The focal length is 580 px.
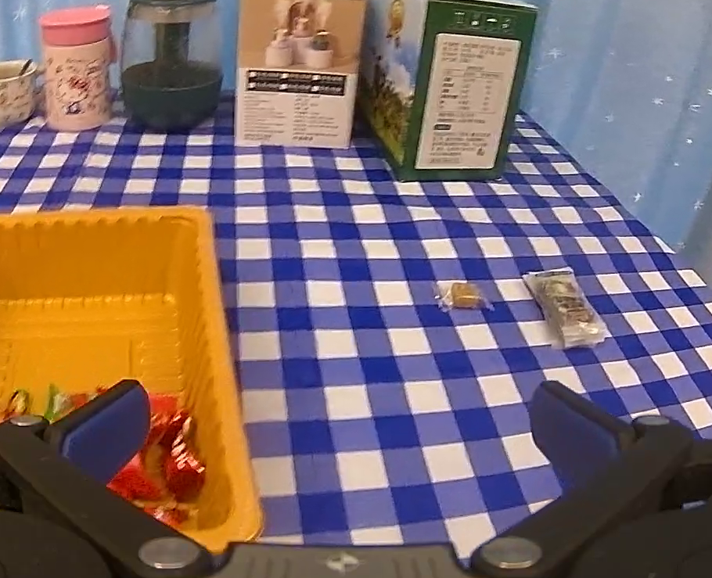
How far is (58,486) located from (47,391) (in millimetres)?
324

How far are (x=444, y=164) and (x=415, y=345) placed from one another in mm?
258

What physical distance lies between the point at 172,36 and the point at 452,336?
1.507ft

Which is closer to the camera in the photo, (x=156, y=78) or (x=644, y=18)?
(x=156, y=78)

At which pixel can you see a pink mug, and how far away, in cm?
(77,78), 59.8 cm

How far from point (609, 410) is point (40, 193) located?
0.549 m

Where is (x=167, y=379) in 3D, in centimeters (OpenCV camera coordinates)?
(-12.6, 6.2, 37.7)

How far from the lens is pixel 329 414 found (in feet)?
1.238

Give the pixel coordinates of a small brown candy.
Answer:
(463, 296)

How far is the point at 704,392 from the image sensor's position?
0.424 meters

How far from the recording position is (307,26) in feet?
1.876

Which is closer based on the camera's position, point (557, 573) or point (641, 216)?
point (557, 573)

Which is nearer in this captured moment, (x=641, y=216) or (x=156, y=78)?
(x=156, y=78)

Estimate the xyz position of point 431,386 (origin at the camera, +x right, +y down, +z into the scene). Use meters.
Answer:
(0.053, 0.069, 0.406)

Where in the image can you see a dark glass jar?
[171, 66]

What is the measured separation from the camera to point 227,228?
515 mm

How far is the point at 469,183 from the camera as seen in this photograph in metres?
0.633

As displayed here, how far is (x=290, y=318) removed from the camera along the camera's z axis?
1.444ft

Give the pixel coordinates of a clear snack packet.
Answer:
(562, 297)

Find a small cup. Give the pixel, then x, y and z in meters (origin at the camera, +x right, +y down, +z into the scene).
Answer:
(3, 94), at (-0.428, -0.229, 0.586)

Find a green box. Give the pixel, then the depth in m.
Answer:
(447,94), 0.564 m

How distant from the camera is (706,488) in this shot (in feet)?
0.266

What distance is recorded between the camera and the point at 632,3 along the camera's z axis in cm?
78.3
